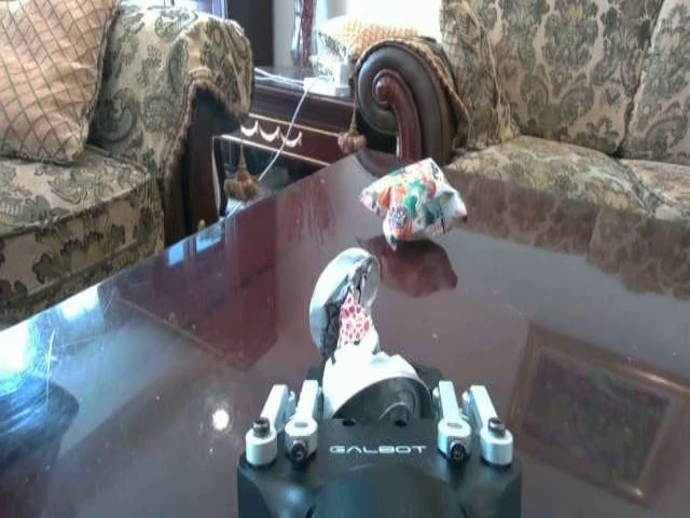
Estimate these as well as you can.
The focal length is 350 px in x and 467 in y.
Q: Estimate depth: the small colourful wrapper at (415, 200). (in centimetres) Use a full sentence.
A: The small colourful wrapper at (415, 200) sits 36.5 centimetres from the camera.
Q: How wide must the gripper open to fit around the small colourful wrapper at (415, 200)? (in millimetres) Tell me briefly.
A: The small colourful wrapper at (415, 200) measures 78 millimetres across.
